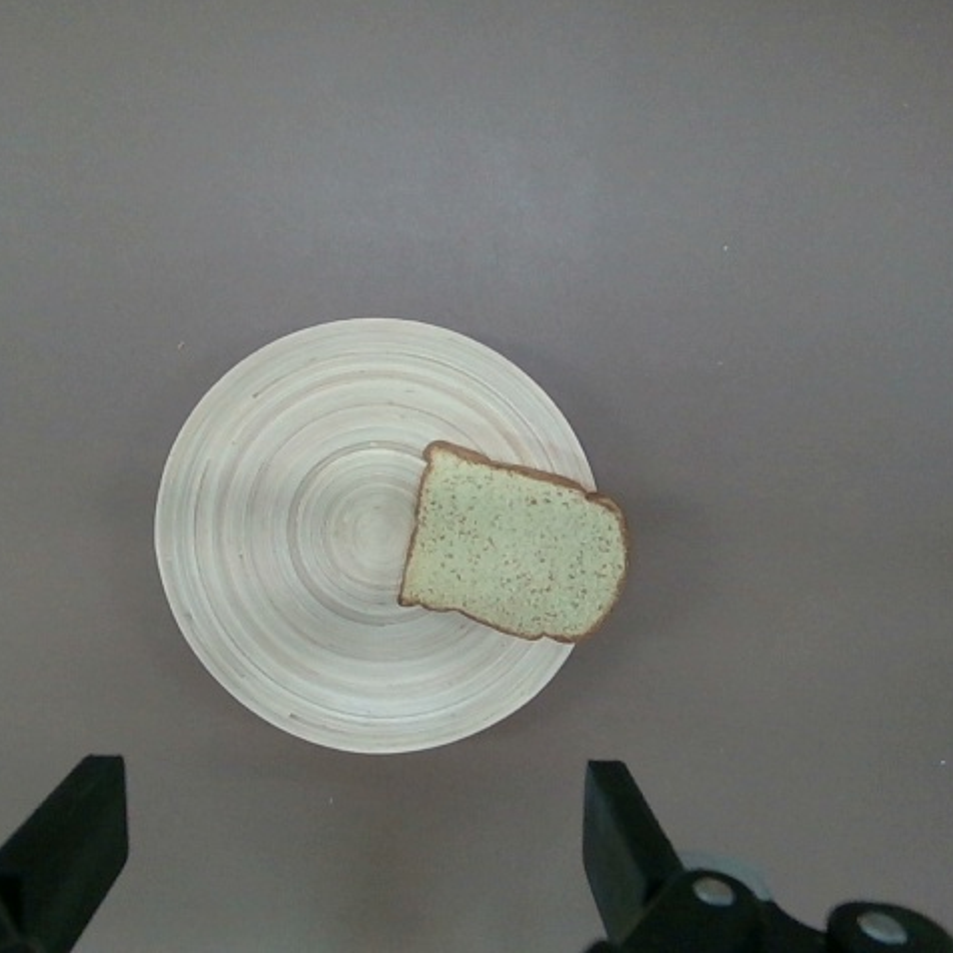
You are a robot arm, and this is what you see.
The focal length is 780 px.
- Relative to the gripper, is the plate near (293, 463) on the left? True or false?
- True
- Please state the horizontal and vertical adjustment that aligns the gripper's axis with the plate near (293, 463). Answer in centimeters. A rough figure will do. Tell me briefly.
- Move 7 centimetres to the left and 4 centimetres up.
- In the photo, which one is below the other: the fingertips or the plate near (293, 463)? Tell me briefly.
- The fingertips appear below the plate near (293, 463) in the photo.
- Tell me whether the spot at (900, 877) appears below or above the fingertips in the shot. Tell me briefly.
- In the shot, the spot at (900, 877) is below the fingertips.
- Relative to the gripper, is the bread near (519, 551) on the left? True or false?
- False
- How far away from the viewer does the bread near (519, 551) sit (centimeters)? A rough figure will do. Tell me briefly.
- I'd say 51 centimetres.
